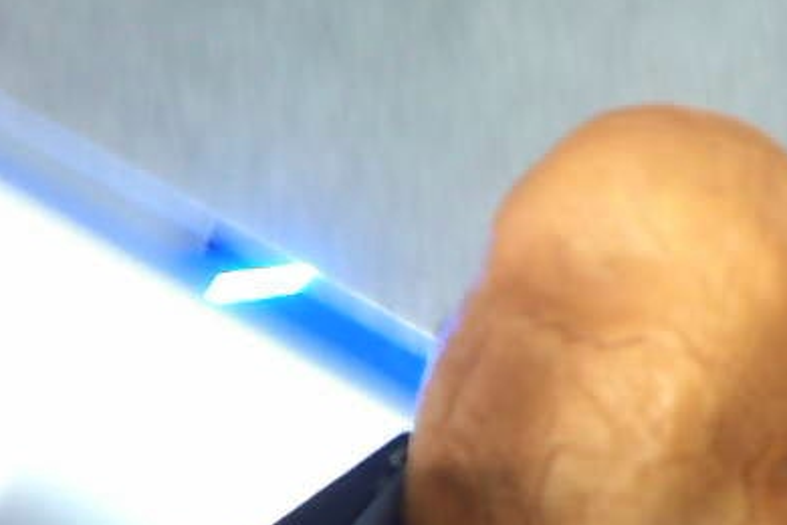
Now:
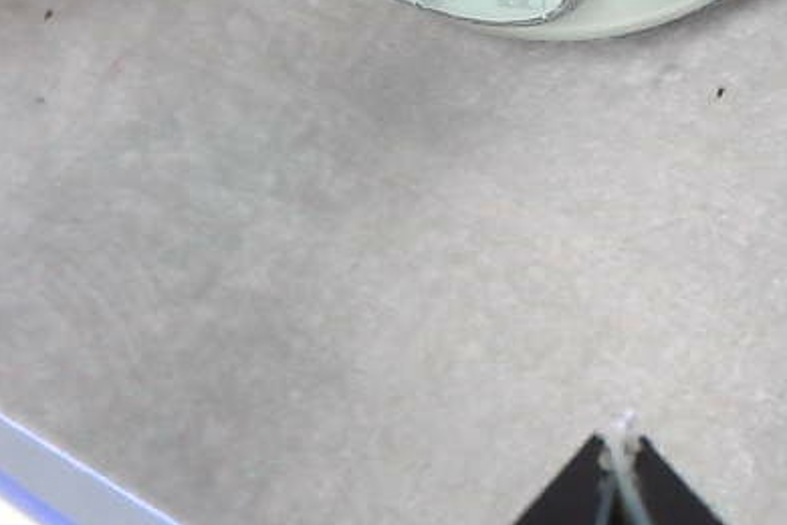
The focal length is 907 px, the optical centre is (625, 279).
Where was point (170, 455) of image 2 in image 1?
[150, 128]
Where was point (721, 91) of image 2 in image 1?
out of view
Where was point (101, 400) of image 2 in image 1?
[57, 62]
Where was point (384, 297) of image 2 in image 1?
out of view
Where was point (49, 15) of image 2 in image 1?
out of view
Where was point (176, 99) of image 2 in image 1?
out of view
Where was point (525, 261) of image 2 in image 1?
out of view
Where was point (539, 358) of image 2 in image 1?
[576, 16]
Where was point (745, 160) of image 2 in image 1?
out of view
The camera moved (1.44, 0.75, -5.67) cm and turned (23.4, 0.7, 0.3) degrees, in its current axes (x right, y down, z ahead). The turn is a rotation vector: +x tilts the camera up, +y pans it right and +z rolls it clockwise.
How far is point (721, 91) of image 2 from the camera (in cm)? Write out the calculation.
In image 1: out of view, so can't triangulate
Depth ≈ 38.1 cm
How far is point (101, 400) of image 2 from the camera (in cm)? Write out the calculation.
In image 1: (57, 62)
Lens distortion: small
With the camera's turn undone = (57, 62) rotated by (-23.4, -0.7, -0.3) degrees = (48, 441)
Disparity in x = 48 - 101 = -53 px
Pixels from centre = 48 - 625 = -577 px
Depth = (focal length * move right - pixels from centre * move ahead) / disparity = (907 * 1.44 - (-577) * (-5.67)) / (-53) = (1306.08 - 3271.59) / (-53) = -1965.51 / (-53) = 37.1 cm
